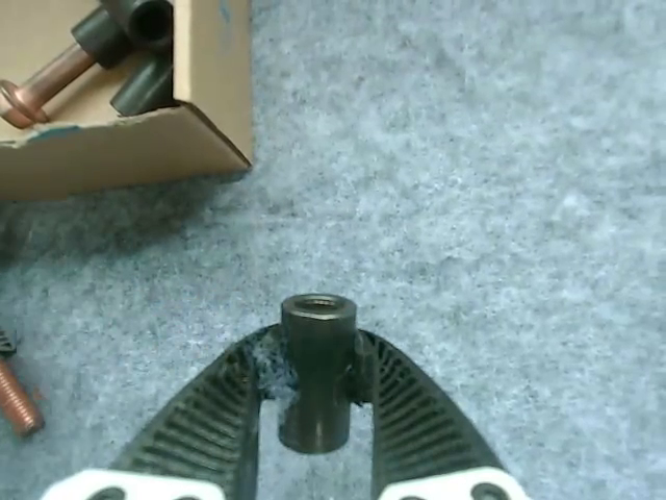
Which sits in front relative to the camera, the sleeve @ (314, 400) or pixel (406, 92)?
The sleeve @ (314, 400)
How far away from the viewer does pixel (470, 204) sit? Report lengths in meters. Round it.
Approximately 0.16 m
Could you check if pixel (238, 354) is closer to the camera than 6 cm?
No
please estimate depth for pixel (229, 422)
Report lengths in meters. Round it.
Approximately 0.09 m
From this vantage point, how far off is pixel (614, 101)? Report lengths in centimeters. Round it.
Approximately 16 cm
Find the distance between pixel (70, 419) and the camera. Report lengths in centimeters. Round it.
Approximately 17 cm
